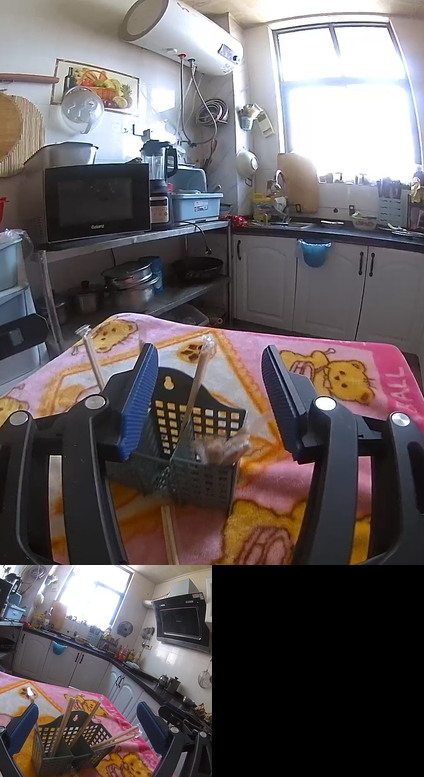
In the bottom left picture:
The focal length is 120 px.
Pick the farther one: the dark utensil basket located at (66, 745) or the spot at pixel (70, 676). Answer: My answer is the spot at pixel (70, 676).
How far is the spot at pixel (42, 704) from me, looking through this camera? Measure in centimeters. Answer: The depth is 41.6 cm.
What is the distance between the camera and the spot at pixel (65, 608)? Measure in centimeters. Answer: 174.5 cm, roughly.
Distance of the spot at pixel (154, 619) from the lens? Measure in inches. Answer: Around 75.5 in.
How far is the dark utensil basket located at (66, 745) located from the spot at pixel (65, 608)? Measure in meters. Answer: Somewhere around 2.043 m.
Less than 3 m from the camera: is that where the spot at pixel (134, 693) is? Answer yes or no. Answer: yes
